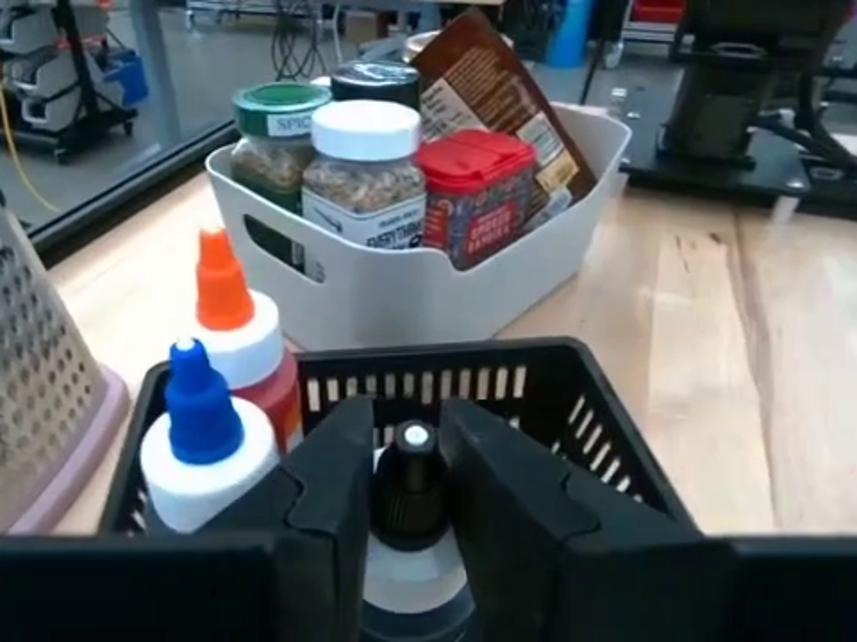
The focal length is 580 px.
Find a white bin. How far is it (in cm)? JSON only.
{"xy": [393, 296], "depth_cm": 22.3}
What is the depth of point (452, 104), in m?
0.308
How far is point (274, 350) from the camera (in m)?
0.153
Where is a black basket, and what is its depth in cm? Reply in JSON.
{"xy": [532, 380], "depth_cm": 21.2}
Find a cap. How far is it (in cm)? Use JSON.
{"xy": [206, 430], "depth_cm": 11.4}
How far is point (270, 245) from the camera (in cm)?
26.0
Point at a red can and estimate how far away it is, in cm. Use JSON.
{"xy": [477, 163], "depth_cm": 26.1}
